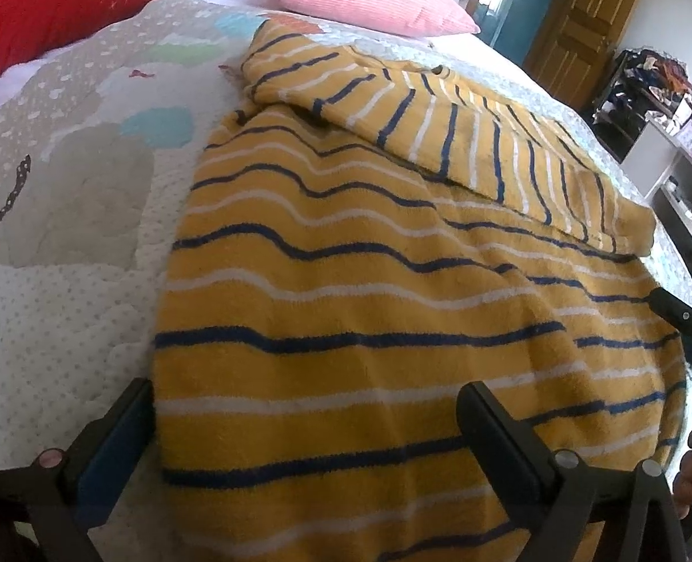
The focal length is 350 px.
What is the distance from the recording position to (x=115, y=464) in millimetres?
65

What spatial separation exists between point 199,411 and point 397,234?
11.0 centimetres

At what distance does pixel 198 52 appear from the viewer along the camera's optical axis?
28.6 cm

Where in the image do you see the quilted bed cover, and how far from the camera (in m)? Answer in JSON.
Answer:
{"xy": [45, 240], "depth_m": 0.111}

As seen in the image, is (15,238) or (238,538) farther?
(15,238)

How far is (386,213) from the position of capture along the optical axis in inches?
6.33

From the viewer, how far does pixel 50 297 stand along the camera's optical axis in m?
0.099

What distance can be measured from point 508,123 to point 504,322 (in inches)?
11.58

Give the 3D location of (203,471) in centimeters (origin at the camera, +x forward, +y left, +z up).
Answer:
(7.9, 3.7, -5.2)

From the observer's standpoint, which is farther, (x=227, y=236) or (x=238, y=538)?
(x=227, y=236)

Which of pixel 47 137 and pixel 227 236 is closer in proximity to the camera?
pixel 227 236

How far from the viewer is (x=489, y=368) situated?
128mm

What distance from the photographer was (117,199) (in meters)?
0.139

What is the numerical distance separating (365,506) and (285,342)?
0.059m

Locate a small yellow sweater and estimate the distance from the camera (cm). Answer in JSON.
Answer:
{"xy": [371, 309], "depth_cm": 12.5}

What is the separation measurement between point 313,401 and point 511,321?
9.3 centimetres

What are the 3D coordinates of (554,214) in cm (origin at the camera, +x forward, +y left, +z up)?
(22.2, -15.3, 4.7)

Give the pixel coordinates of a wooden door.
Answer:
(588, 6)

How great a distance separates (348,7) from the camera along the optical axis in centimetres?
48.0

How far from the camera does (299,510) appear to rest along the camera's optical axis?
87 millimetres
